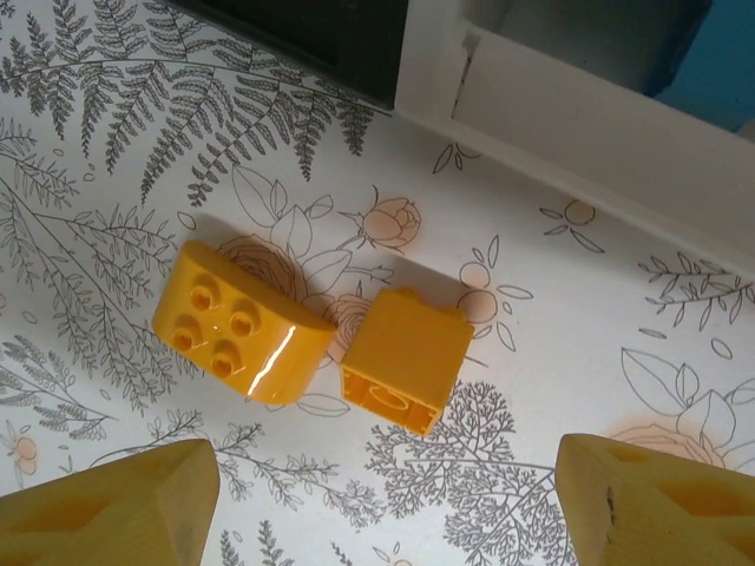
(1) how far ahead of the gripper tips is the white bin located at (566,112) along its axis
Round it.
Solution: 3 centimetres.
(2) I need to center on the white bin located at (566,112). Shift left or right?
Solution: Right.
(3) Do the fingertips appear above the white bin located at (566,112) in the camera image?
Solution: No.
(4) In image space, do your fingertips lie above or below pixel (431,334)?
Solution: Below.
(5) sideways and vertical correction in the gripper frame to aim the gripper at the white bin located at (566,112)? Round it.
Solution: Right by 4 centimetres, up by 6 centimetres.
